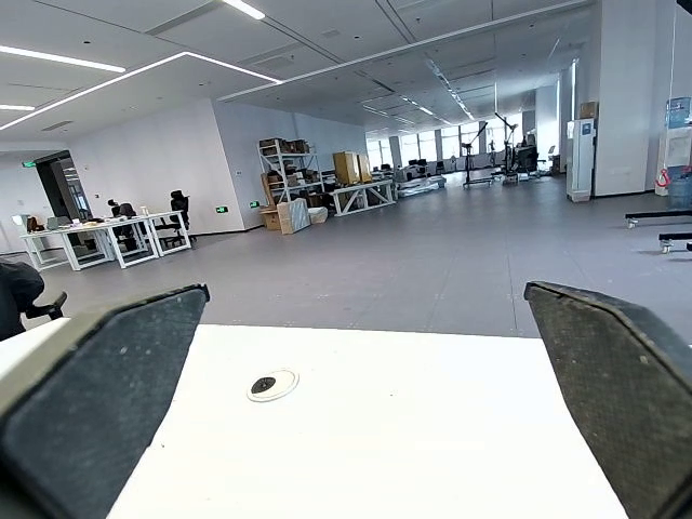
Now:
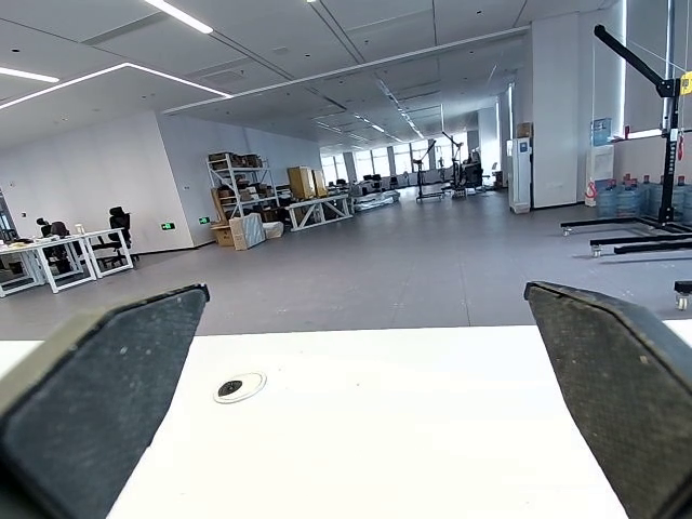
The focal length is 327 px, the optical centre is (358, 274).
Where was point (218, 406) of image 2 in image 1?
[251, 403]
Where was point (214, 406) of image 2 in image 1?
[247, 403]
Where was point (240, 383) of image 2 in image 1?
[273, 380]
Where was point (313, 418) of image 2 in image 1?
[339, 424]
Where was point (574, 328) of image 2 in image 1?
on the gripper
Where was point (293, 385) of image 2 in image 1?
[323, 386]
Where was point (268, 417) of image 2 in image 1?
[297, 418]
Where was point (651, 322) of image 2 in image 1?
on the gripper
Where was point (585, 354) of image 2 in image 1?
on the gripper
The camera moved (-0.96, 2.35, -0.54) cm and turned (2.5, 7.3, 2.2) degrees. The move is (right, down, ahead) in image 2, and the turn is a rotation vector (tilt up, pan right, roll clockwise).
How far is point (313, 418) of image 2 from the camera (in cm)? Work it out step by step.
In image 1: (339, 424)
Lens distortion: small
With the camera's turn undone = (339, 424) rotated by (-2.5, -7.3, -2.2) degrees = (302, 445)
Shift in y = 445 - 418 = 27 px
Pixels from centre = 445 - 274 = 171 px
Depth = (focal length · move down - pixels from centre · move ahead) / shift = (327 · 2.35 - 171 · (-0.54)) / 27 = (768.45 - (-92.34)) / 27 = 860.79 / 27 = 31.9 cm
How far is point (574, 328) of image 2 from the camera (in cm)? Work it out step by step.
In image 1: it moves with the camera, so can't triangulate
Estimated depth ≈ 7.5 cm
